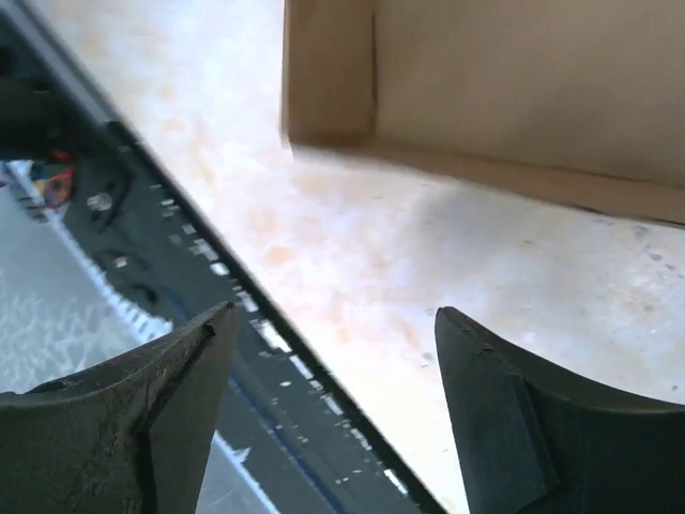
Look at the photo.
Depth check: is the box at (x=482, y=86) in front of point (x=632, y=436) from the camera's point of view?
No
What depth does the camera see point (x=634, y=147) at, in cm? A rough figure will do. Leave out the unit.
18
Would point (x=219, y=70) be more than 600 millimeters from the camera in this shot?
No
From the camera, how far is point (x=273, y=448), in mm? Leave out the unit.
317
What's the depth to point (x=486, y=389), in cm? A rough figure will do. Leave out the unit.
10
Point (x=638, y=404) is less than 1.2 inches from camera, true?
No
